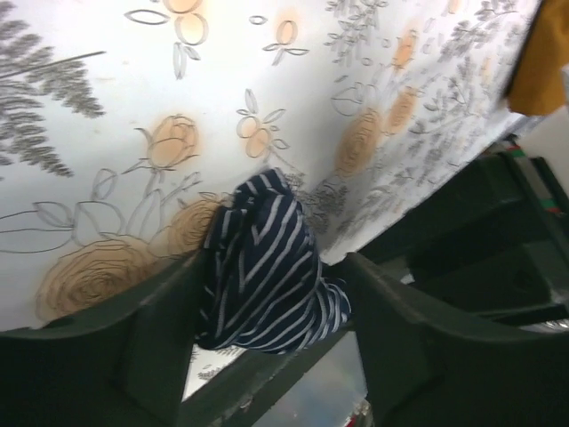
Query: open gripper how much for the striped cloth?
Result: 5.5 cm.
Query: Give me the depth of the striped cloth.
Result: 13.9 cm.
